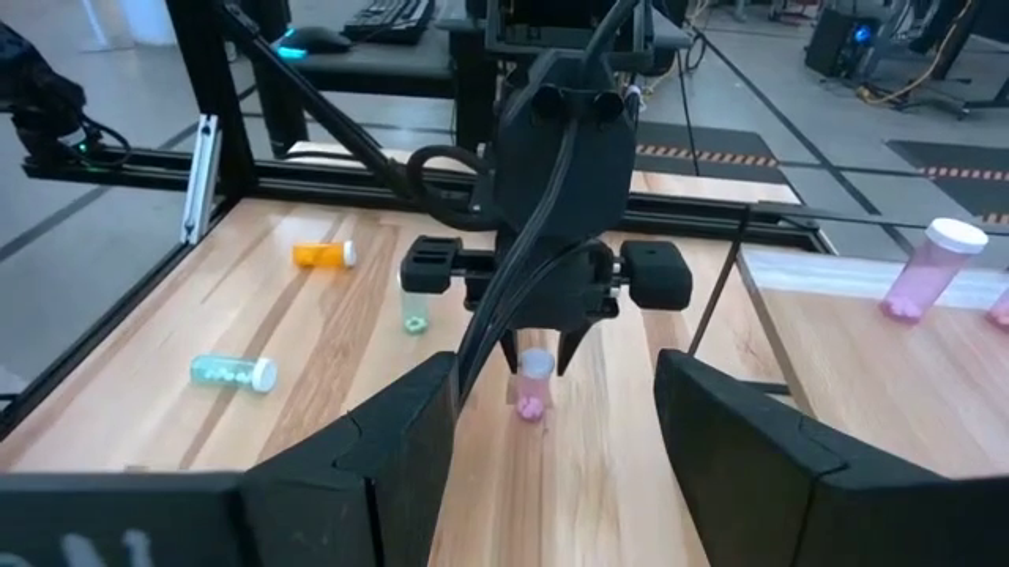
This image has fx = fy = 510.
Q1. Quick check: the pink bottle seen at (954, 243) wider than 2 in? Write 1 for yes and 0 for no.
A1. 0

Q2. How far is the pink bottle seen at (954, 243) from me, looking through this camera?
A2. 0.275 m, roughly.

